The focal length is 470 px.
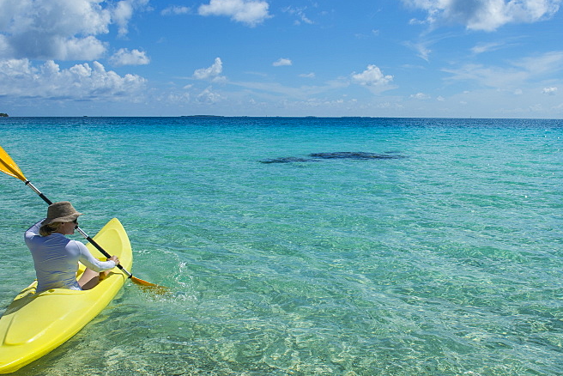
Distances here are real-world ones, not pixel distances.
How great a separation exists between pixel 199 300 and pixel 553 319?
5.27m

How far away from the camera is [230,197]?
15965 millimetres

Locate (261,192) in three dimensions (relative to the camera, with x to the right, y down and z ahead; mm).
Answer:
(-734, 188, 16827)

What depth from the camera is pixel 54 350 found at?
18.3ft

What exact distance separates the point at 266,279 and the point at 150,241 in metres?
3.72

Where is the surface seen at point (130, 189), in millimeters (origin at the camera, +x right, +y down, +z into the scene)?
(-5714, 66, 17532)

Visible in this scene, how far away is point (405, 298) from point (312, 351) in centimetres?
229

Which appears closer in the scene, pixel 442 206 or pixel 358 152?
pixel 442 206

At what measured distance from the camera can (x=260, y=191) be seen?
55.8ft

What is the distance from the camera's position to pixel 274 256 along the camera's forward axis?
9.44 metres

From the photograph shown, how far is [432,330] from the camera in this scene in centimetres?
626

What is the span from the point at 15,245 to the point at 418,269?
8.59m

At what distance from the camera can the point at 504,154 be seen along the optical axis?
34.7 m

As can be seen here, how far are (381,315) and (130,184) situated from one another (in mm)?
14372

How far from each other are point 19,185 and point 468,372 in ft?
62.1

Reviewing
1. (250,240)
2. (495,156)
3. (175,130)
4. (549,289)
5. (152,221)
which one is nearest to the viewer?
(549,289)

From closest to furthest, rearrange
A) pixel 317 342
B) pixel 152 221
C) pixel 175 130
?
1. pixel 317 342
2. pixel 152 221
3. pixel 175 130

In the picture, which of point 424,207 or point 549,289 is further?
point 424,207

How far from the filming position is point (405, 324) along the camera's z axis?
21.2ft

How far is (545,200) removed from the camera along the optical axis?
50.5 ft

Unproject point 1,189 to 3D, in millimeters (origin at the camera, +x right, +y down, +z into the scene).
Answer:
(-10791, 66, 17868)

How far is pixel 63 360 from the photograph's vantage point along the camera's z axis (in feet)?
17.7

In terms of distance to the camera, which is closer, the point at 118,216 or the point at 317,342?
the point at 317,342
